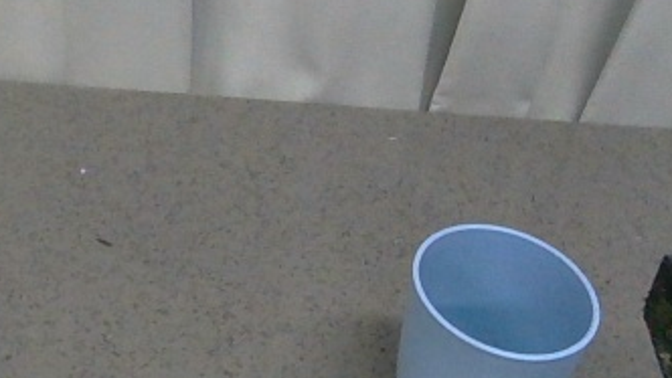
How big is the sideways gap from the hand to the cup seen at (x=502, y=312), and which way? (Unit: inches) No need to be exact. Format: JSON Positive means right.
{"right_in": 5}

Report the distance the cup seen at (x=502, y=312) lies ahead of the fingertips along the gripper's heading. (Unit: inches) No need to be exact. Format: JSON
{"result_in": 9}

